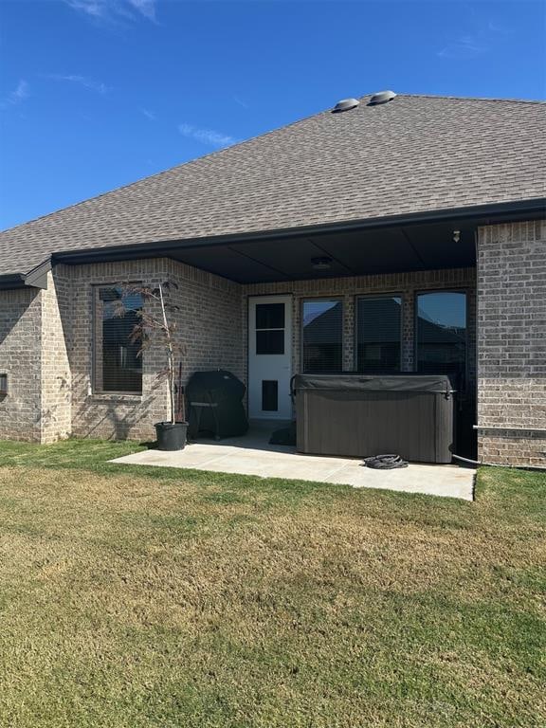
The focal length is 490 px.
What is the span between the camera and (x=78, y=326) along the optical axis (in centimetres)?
892

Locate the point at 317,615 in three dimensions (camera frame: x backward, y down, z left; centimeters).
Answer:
(-269, 139, -24)

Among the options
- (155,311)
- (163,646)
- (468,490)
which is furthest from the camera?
(155,311)

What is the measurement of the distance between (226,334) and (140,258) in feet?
8.43

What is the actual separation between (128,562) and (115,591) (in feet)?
1.44

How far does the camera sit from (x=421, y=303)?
9.45m

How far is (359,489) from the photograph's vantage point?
5250 millimetres

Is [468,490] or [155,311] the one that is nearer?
[468,490]

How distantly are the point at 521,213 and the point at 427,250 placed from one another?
2002mm

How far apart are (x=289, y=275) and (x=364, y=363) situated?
7.68 feet

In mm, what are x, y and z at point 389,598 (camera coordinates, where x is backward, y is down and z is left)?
(-2863, 1375, -681)

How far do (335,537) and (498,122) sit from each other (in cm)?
817

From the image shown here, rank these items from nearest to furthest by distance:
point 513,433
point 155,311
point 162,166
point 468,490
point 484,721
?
point 484,721, point 468,490, point 513,433, point 155,311, point 162,166

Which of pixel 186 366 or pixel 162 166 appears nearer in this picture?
pixel 186 366

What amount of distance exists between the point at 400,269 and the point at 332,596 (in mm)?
7374

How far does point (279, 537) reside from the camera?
3.83 m

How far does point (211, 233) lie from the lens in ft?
24.8

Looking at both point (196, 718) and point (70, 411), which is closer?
point (196, 718)

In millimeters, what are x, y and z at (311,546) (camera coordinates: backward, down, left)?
(-3666, 1369, -288)

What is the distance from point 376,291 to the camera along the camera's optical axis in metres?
9.71

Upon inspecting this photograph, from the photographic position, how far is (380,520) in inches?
166

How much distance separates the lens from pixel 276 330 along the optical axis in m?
10.8

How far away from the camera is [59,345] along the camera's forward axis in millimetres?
8758
